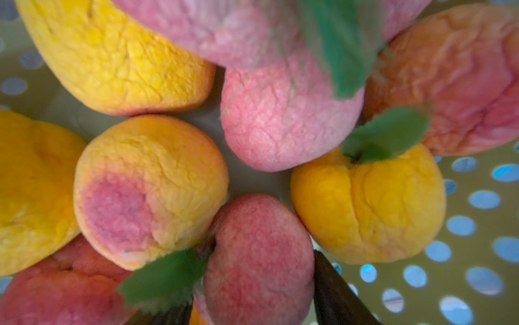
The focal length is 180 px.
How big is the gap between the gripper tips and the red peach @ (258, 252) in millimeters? 32 mm.
